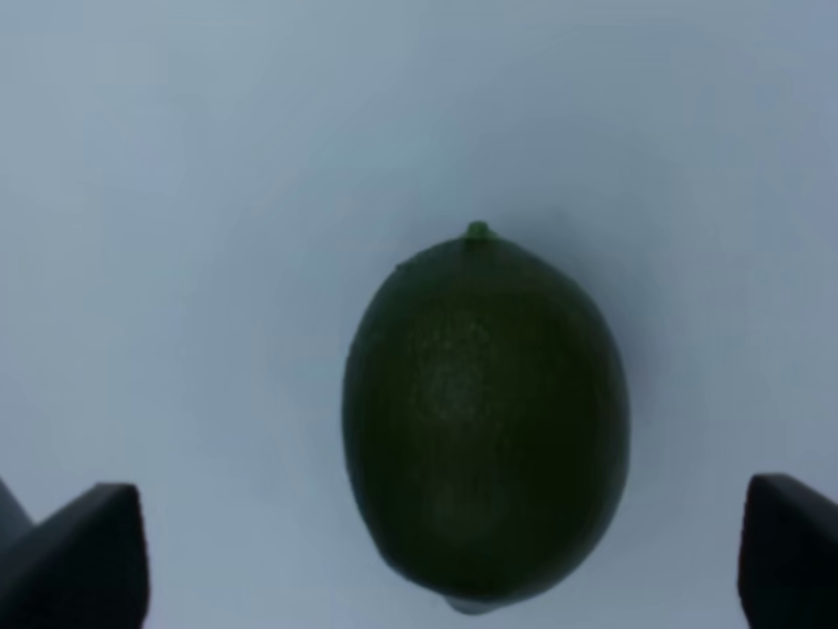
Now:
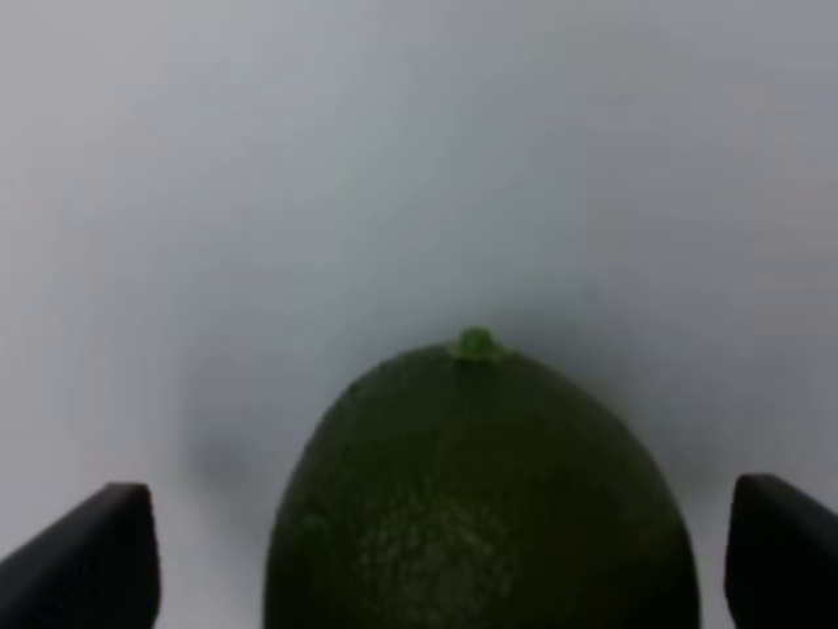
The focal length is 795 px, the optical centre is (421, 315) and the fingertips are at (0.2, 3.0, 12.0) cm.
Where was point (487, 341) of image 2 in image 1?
[486, 229]
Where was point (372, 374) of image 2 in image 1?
[411, 257]
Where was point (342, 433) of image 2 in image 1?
[393, 284]
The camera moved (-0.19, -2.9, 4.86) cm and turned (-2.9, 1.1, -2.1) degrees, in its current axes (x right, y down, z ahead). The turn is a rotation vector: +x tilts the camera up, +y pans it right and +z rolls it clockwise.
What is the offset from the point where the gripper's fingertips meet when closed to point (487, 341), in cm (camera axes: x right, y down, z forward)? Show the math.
In image 1: (486, 229)
Lens distortion: small
With the camera's turn undone = (486, 229) rotated by (2.9, -1.1, 2.1) degrees = (475, 190)
Parallax in y = 190 - 341 = -151 px
Pixels from centre = 190 - 315 = -125 px
Depth = (focal length * move down - pixels from centre * move ahead) / parallax = (795 * (-2.9) - (-125) * 4.86) / (-151) = (-2305.5 - (-607.5)) / (-151) = -1698 / (-151) = 11.2 cm
Right of the camera = (x - centre x) * depth / focal length = (487 - 421) * 11.2 / 795 = 0.9 cm
Down from the camera = (y - centre y) * depth / focal length = (341 - 315) * 11.2 / 795 = 0.4 cm
From the fingertips = (right, down, depth) - fingertips = (0.9, 0.4, 11.2) - (0.2, 3.0, 12.0) = (0.7, -2.6, -0.8) cm
Between the fingers? no
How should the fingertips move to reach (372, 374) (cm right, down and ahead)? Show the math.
In image 1: (411, 257)
Lens distortion: small
With the camera's turn undone = (411, 257) rotated by (2.9, -1.1, 2.1) degrees = (399, 216)
Parallax in y = 216 - 374 = -158 px
Pixels from centre = 216 - 315 = -99 px
Depth = (focal length * move down - pixels from centre * move ahead) / parallax = (795 * (-2.9) - (-99) * 4.86) / (-158) = (-2305.5 - (-481.14)) / (-158) = -1824.36 / (-158) = 11.5 cm
Right of the camera = (x - centre x) * depth / focal length = (372 - 421) * 11.5 / 795 = -0.7 cm
Down from the camera = (y - centre y) * depth / focal length = (374 - 315) * 11.5 / 795 = 0.9 cm
From the fingertips = (right, down, depth) - fingertips = (-0.7, 0.9, 11.5) - (0.2, 3.0, 12.0) = (-0.9, -2.1, -0.5) cm
Between the fingers? no
